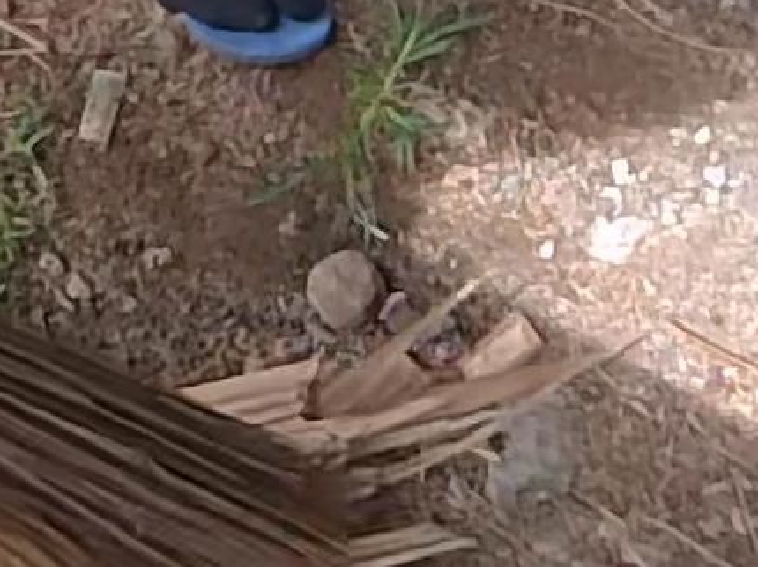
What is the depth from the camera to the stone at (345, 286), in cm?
80.3
